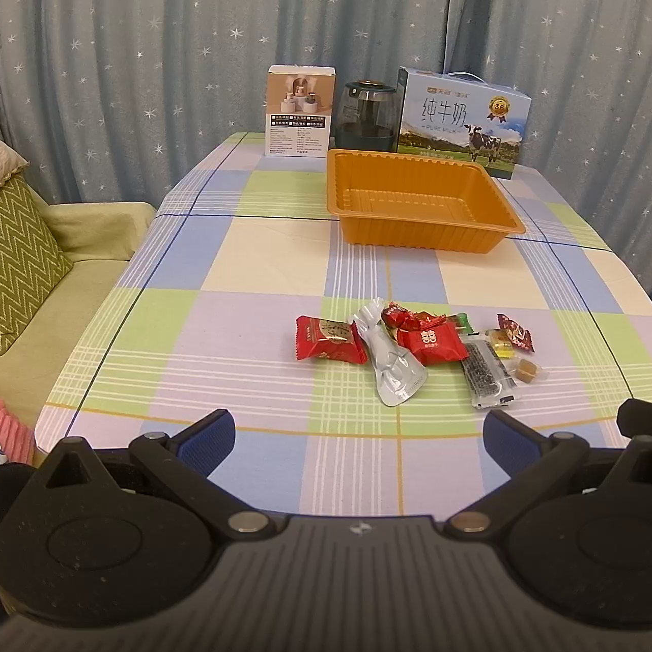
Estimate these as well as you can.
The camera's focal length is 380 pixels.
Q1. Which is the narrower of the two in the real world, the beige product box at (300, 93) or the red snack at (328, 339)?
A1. red snack

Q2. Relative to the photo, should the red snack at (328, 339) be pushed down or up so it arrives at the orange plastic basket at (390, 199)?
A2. up

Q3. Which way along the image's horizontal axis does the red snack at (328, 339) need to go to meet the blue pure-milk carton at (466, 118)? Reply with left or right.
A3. right

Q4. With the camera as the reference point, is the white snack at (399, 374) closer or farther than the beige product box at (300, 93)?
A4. closer

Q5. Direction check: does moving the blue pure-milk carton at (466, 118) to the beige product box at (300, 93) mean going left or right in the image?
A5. left

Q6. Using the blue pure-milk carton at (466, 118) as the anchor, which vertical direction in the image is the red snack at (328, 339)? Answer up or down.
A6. down

